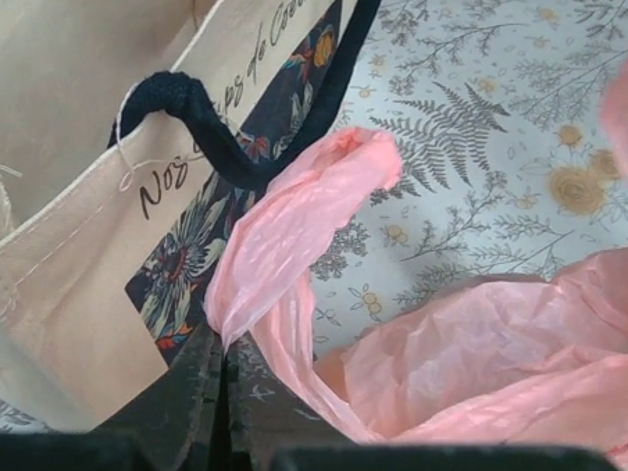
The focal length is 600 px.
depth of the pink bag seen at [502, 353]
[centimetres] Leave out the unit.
27.1

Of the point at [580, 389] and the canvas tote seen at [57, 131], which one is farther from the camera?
canvas tote seen at [57, 131]

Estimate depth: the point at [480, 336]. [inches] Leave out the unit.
10.8

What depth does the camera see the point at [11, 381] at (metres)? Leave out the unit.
0.339

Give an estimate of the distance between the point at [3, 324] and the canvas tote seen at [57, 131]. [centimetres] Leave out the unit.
25.6

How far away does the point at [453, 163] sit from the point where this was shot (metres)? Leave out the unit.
0.510

